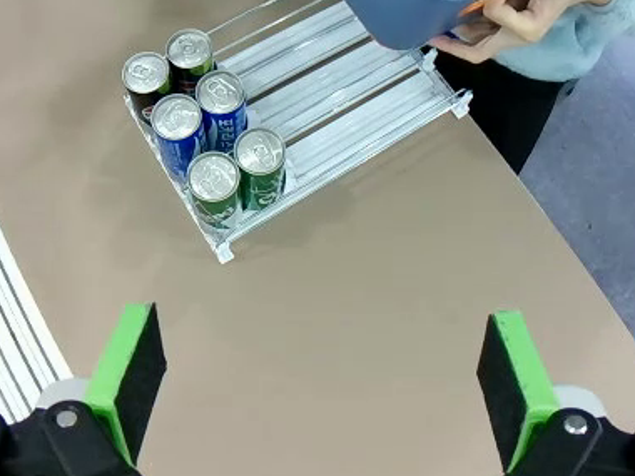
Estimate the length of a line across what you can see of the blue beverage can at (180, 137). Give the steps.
True size ≈ 4.9 cm
Opposite edges: (157, 142), (203, 133)
Size in pixels = sqrt((203 - 157)^2 + (142 - 133)^2) = 47 px
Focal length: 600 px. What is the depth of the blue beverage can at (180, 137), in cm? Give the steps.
Distance = focal length * true size / size in pixels = 600 * 4.9 / 47 = 62.6 cm
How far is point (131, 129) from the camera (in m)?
0.742
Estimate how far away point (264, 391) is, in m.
0.633
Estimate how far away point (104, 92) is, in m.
0.758
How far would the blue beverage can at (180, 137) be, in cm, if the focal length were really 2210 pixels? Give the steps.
Distance = focal length * true size / size in pixels = 2210 * 4.9 / 47 = 230.4 cm
